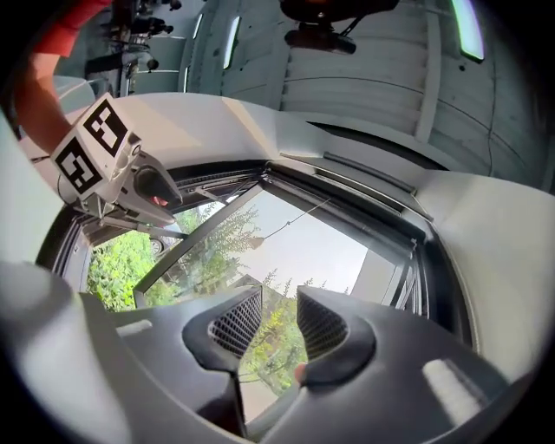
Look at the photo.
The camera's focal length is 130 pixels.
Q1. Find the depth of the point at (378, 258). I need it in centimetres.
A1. 36.3 centimetres

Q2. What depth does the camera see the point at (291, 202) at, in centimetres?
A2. 55.1 centimetres

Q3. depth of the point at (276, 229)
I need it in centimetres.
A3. 48.5 centimetres

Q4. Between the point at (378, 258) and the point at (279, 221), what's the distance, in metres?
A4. 0.376 metres

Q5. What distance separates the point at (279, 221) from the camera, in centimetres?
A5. 50.5 centimetres

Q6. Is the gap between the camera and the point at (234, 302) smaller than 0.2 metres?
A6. yes

